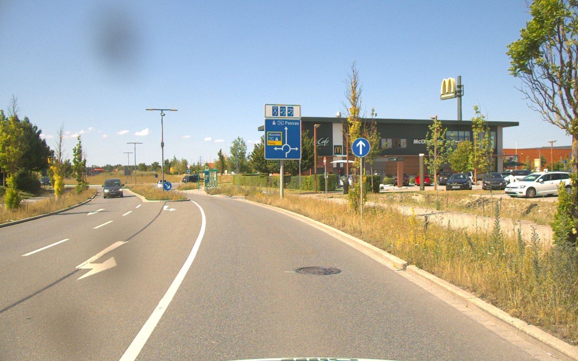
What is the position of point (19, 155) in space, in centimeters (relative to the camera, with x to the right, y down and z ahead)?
(-1344, -105, 2384)

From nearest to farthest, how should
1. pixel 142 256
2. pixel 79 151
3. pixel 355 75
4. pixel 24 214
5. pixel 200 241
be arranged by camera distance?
pixel 142 256, pixel 200 241, pixel 355 75, pixel 24 214, pixel 79 151

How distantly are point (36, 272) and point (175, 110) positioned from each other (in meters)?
33.6

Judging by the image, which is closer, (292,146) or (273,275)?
(273,275)

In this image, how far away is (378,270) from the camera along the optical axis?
8.12 metres

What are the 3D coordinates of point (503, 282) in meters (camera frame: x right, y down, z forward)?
(2.42, 1.16, 5.61)

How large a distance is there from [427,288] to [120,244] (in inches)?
302

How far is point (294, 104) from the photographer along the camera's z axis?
32.7 metres

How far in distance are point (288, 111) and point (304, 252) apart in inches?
913

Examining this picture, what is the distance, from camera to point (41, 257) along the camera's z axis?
32.8 ft

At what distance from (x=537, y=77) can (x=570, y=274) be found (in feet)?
8.61

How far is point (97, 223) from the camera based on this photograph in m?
18.1

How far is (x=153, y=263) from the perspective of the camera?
8861mm

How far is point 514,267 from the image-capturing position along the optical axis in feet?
21.3

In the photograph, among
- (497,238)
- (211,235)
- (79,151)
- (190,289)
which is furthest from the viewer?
(79,151)

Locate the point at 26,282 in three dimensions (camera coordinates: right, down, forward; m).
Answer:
(-4.04, 1.52, 7.35)

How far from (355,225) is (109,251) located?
6.17m

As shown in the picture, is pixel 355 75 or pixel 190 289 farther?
pixel 355 75

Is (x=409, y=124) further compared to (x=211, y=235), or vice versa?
(x=409, y=124)

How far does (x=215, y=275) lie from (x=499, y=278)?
414 cm

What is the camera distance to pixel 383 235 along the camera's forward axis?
10943 mm

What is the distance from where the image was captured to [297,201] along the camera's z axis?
2482 cm

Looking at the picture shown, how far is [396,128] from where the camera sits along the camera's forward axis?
7616cm
